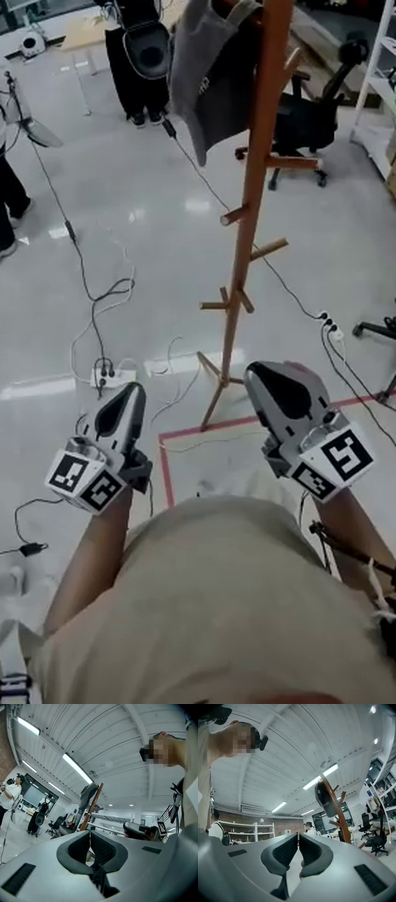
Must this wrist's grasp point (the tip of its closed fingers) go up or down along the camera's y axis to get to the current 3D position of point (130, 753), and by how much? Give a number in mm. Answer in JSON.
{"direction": "up", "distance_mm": 1172}

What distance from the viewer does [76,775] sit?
2.16m

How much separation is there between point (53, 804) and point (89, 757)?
490.3 cm

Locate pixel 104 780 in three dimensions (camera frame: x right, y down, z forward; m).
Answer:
(0.230, -0.806, 2.067)

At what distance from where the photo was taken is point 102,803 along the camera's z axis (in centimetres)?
344.7

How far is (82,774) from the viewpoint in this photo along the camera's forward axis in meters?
1.60

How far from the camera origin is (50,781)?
3132mm

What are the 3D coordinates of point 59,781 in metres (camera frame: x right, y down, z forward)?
(-2.304, -1.308, 2.890)

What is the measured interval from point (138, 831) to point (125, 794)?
2.47 m

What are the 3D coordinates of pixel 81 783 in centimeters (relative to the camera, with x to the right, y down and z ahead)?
(-83.7, -91.9, 260.8)

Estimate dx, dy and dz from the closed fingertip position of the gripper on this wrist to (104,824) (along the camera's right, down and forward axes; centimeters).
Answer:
(64.2, 242.8, 637.8)

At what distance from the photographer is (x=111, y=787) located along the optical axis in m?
2.31

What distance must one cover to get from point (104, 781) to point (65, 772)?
1742mm

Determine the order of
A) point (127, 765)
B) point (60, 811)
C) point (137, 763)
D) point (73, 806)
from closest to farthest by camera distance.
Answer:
point (137, 763) → point (127, 765) → point (60, 811) → point (73, 806)

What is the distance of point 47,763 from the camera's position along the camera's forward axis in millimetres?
1785

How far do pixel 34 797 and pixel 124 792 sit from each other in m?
5.99

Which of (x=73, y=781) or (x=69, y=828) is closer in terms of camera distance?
(x=73, y=781)

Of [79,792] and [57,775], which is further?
[79,792]

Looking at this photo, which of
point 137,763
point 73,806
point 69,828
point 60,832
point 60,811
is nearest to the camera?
point 137,763

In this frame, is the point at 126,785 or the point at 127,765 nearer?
the point at 127,765

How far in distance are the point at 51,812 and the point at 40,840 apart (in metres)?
2.94

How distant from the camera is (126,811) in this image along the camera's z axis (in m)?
3.65

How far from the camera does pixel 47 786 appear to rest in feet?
11.91

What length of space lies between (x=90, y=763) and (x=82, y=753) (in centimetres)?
38.8

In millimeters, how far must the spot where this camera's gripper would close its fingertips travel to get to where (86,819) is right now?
332

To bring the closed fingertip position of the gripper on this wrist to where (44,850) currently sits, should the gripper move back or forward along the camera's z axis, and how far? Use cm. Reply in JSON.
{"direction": "back", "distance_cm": 6.5}

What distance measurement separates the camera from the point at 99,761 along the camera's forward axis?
147.4 centimetres
